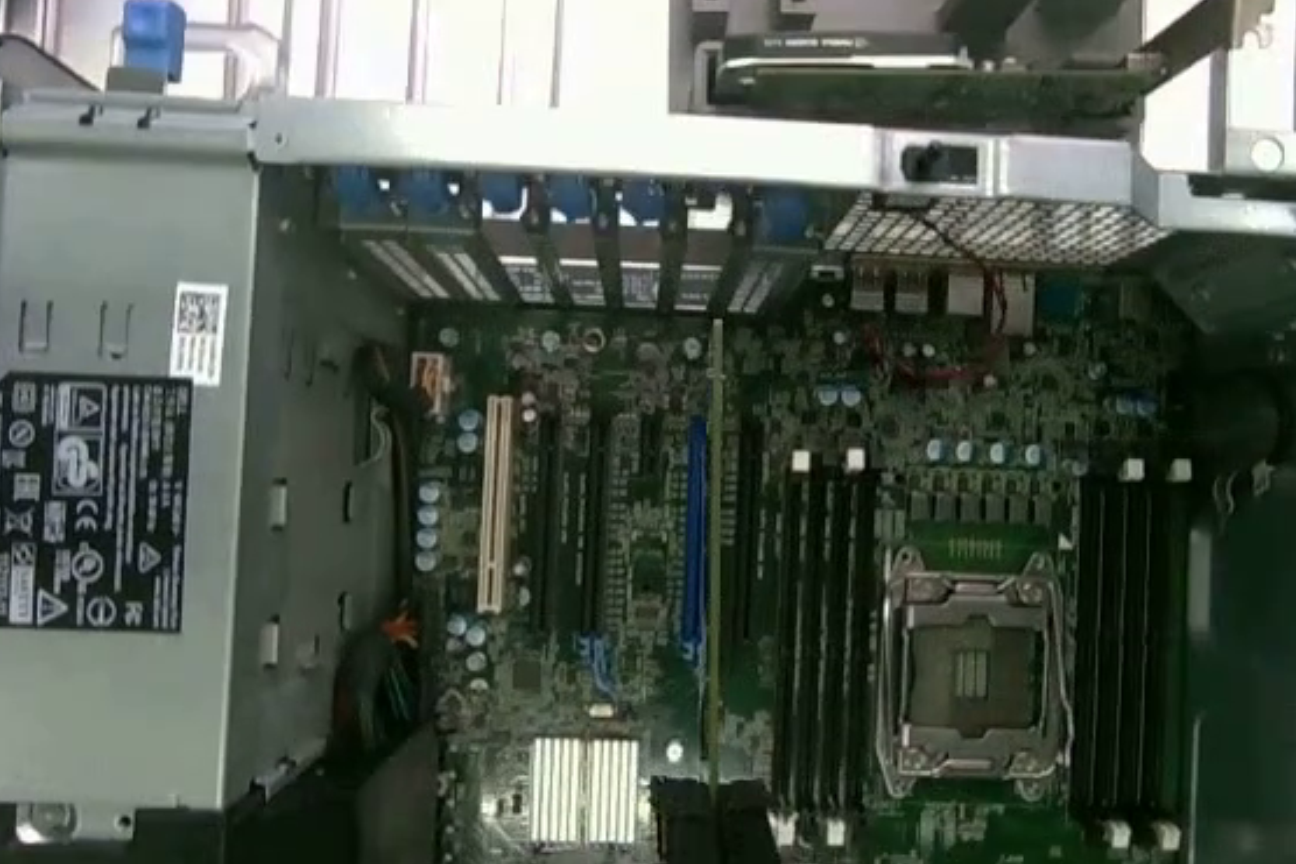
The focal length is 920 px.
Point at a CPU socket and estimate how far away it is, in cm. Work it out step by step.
Location: (973, 697)
Endpoints: (974, 574), (974, 776)
Span in the image = 776 − 574 = 202 px
Real span ≈ 8.3 cm
Depth = focal length × real span ÷ span in the image = 920 × 8.3 ÷ 202 = 37.8 cm
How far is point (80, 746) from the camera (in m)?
0.225
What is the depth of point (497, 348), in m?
0.377
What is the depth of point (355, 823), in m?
0.257
